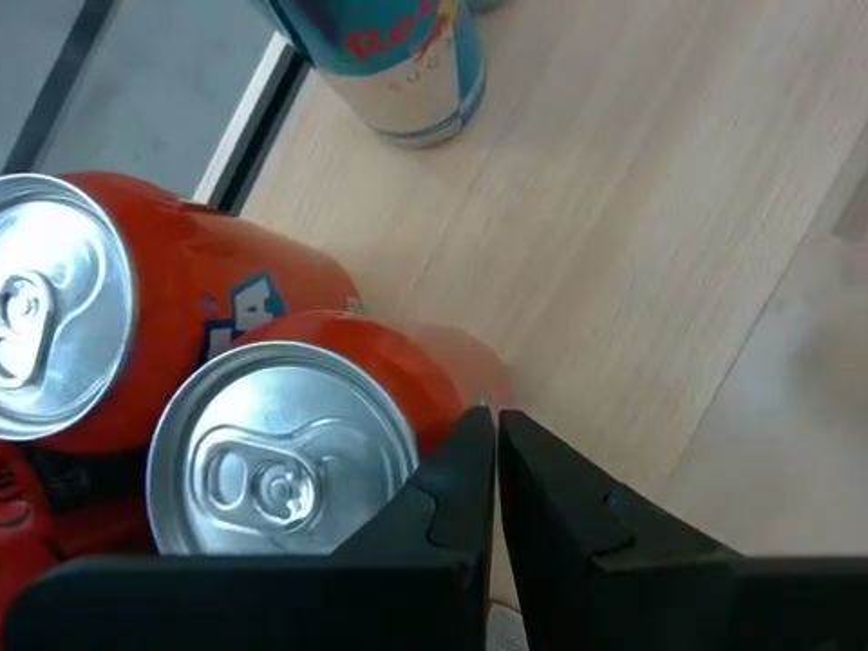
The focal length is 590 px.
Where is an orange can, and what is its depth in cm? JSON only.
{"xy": [93, 283], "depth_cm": 11.3}
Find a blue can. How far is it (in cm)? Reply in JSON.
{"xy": [393, 51], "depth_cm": 15.6}
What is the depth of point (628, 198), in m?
0.210
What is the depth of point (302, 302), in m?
0.164
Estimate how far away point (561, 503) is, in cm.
6.8
